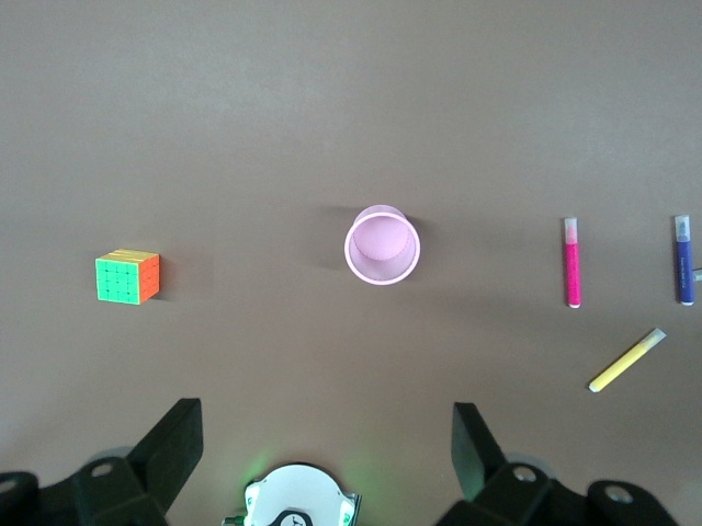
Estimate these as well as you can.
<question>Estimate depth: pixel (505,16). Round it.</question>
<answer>I'd say 0.52 meters.</answer>
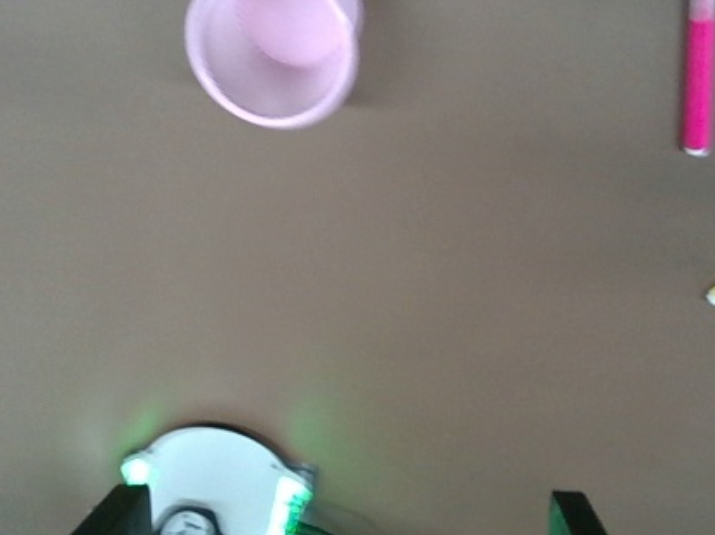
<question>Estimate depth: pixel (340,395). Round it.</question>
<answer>I'd say 0.65 meters.</answer>
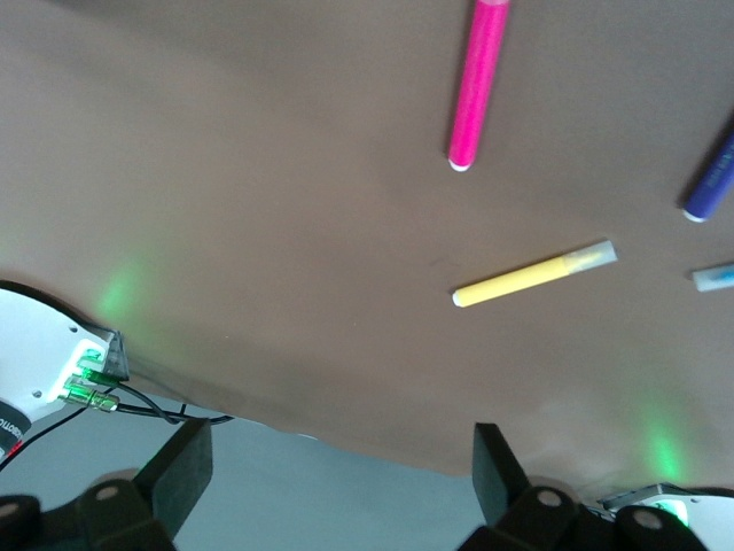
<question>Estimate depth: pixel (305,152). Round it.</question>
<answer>I'd say 0.30 meters.</answer>
